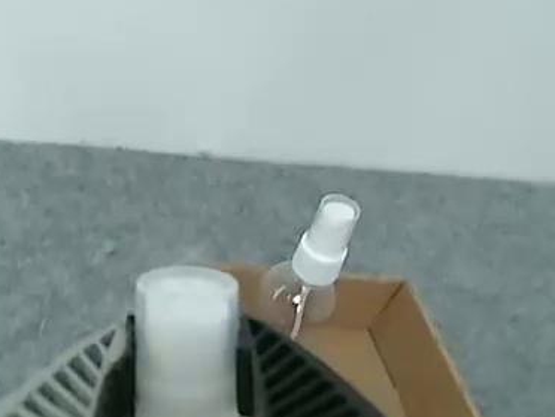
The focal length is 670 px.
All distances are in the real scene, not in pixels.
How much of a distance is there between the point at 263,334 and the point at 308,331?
0.294 m

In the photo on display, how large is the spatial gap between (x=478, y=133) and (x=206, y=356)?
51.8cm

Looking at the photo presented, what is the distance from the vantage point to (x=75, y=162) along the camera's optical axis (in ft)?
1.435

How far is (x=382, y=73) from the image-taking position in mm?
531

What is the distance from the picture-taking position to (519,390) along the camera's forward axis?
40.4 cm

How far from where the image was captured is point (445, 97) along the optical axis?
1.840ft

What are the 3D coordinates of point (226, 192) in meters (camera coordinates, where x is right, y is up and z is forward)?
(-0.036, 0.011, 0.465)

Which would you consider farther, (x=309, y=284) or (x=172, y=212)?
(x=172, y=212)

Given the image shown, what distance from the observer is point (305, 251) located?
0.304 meters

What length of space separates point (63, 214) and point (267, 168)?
6.28 inches

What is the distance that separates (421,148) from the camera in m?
0.591

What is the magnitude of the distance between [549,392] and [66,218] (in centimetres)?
30.5

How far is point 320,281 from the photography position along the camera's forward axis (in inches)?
12.21

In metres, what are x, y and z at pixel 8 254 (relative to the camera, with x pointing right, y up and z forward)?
(-0.152, -0.026, 0.369)

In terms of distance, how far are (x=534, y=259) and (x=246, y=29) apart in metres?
0.267

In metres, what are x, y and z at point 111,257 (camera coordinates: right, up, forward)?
(-0.098, -0.029, 0.390)

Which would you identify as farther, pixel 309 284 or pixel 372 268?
pixel 372 268

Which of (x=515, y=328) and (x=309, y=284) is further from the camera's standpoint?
(x=515, y=328)

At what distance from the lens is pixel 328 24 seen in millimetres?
490

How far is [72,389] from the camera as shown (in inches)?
3.87

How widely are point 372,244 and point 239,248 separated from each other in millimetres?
100
